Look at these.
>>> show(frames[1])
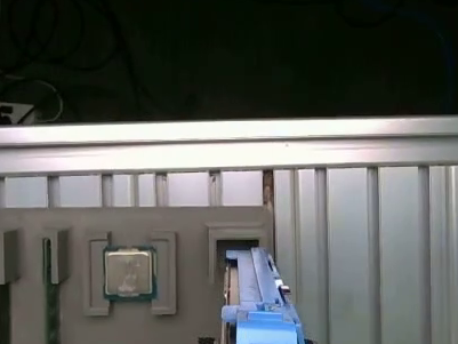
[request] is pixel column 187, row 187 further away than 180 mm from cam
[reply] Yes.
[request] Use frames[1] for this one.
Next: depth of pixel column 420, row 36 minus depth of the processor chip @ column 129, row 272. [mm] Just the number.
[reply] 869
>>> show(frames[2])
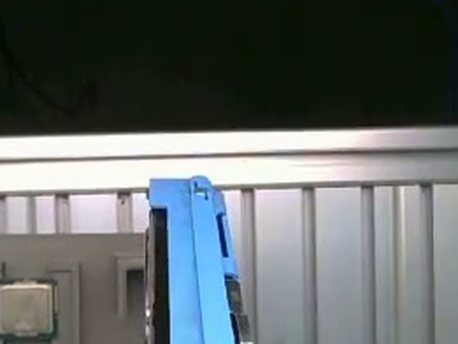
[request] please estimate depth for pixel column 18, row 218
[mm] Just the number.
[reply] 433
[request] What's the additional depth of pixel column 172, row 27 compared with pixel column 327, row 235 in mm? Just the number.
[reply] 825
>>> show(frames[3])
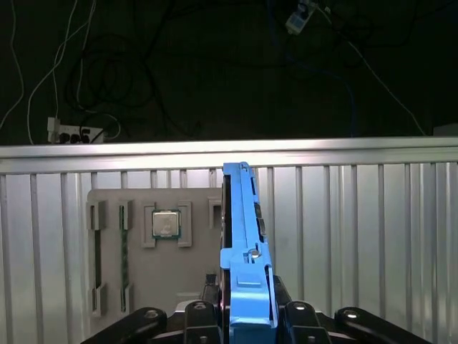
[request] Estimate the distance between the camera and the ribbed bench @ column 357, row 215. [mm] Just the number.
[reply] 401
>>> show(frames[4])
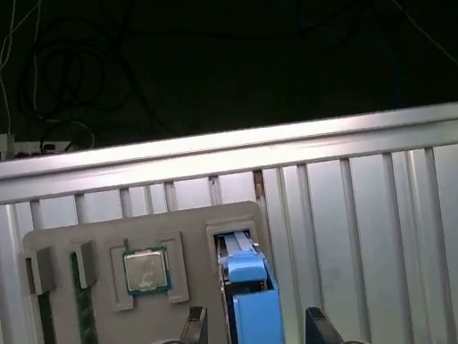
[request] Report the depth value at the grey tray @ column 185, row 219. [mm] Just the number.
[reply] 306
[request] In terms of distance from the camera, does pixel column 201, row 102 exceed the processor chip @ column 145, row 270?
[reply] Yes.
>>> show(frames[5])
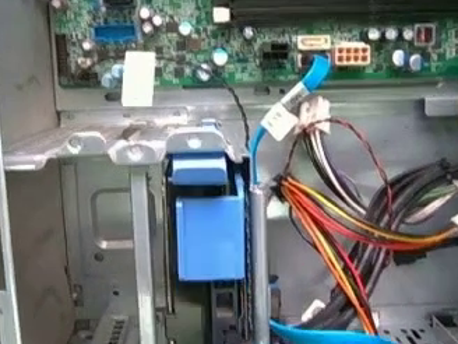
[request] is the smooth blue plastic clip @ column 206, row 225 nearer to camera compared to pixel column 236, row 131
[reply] Yes.
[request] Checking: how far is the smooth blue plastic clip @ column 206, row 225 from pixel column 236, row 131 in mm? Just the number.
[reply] 151
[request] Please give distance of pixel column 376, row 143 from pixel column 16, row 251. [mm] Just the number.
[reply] 206
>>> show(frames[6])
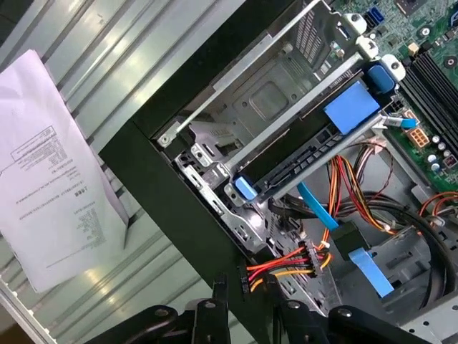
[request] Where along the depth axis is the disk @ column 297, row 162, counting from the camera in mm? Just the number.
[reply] 189
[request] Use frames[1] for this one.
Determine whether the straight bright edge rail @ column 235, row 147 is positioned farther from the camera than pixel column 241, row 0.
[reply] No.
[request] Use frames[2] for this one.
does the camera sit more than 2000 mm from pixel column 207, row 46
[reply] No.
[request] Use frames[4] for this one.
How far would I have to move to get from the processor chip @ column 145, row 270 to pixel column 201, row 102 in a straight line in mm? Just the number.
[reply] 913
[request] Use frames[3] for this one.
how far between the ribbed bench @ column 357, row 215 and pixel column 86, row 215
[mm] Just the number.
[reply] 364
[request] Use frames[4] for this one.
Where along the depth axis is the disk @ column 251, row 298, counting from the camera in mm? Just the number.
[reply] 155
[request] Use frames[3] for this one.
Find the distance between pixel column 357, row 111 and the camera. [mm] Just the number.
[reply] 1251
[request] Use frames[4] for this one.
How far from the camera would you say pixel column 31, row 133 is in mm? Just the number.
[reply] 1153
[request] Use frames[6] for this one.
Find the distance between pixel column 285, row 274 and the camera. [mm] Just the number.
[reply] 177
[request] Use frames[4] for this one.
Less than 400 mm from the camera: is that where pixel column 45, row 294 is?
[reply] Yes.
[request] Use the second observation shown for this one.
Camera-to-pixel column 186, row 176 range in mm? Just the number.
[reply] 454
